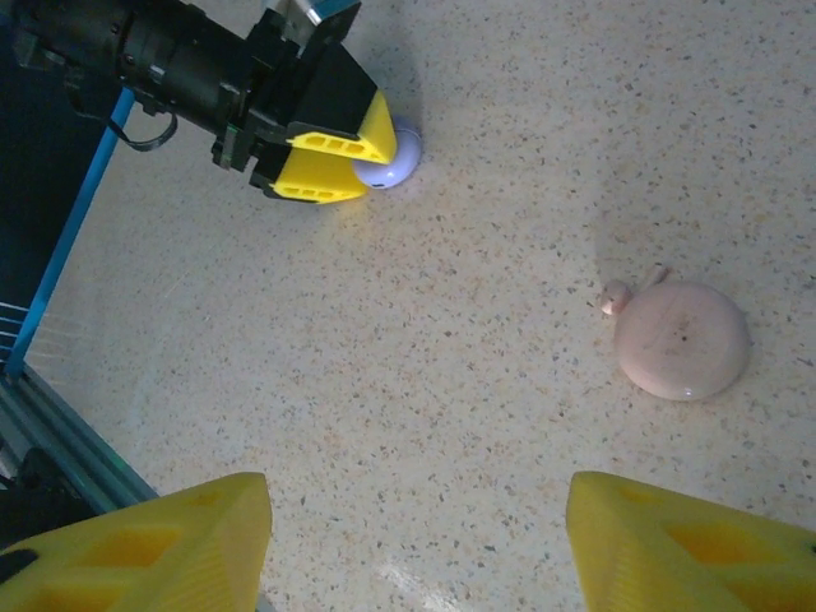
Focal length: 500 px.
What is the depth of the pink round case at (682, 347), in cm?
20.3
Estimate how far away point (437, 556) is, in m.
0.248
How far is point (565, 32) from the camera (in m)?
0.292
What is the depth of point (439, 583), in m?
0.244
